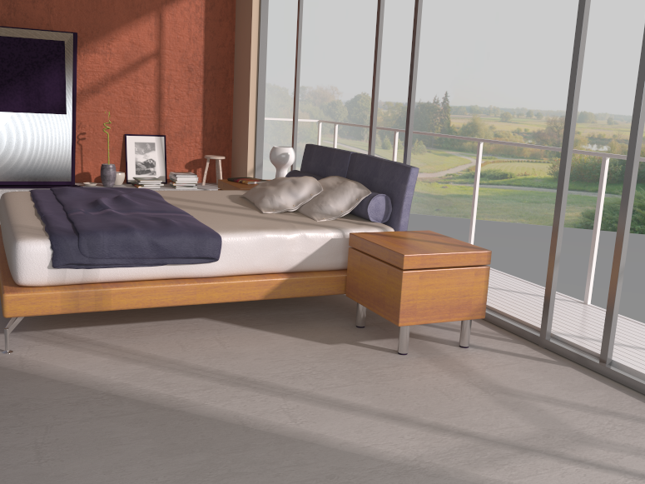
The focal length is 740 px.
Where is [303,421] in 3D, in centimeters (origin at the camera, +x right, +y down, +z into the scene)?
(-8, 75, 309)

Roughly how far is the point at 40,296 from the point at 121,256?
17.5 inches

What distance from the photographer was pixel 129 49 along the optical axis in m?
8.19

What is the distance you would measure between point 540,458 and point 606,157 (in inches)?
99.4

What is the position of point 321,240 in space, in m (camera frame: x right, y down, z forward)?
(0.00, -0.01, 4.39)

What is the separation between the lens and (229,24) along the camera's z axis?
28.2ft

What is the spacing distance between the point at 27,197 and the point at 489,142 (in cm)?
344

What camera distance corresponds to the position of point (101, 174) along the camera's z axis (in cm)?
797

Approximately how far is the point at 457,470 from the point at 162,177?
6.44 metres

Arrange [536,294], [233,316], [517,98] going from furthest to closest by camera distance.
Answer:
[517,98]
[536,294]
[233,316]

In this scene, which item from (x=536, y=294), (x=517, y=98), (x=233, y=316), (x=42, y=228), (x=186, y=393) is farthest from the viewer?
(x=517, y=98)

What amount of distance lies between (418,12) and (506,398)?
307cm

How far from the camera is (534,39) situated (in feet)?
76.2

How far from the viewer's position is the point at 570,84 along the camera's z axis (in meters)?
3.95

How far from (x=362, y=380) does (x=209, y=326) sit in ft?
3.70

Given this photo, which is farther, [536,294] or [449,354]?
[536,294]

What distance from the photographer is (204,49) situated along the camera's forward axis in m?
8.54

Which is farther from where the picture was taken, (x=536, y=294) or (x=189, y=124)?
(x=189, y=124)

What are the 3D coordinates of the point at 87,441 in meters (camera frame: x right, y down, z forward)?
(-0.90, 0.76, 2.82)

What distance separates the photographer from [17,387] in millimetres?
3287

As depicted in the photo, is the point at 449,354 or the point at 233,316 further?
the point at 233,316

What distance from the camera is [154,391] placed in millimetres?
3326

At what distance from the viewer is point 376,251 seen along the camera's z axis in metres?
4.06
